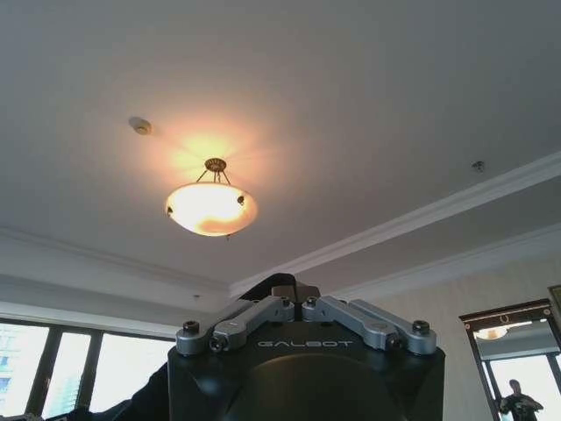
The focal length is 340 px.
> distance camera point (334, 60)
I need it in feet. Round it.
5 ft
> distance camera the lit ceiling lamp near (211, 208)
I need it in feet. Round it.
7 ft
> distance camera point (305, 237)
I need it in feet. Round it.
11 ft
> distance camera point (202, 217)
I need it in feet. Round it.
7 ft
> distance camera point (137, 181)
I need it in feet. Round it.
8 ft
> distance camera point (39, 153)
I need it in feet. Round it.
7 ft
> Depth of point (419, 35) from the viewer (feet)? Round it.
5 ft
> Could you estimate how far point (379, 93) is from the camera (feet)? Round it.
6 ft
